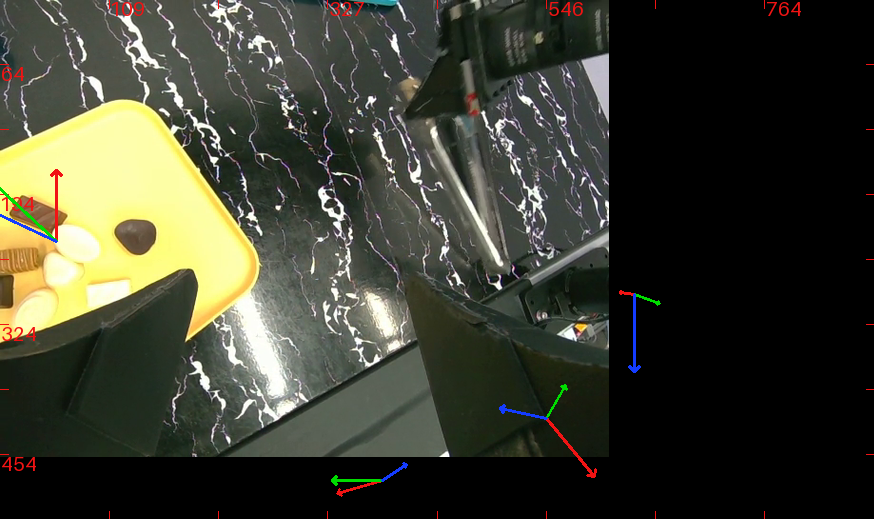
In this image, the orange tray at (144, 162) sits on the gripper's left.
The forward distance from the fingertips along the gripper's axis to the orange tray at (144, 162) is 7.8 inches.
